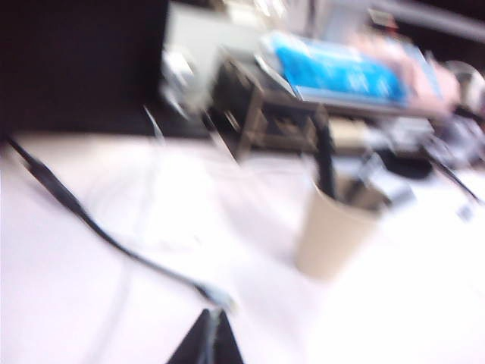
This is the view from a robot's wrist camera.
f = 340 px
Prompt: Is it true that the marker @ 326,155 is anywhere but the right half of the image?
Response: no

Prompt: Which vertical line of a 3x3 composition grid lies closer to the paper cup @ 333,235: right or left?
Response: right

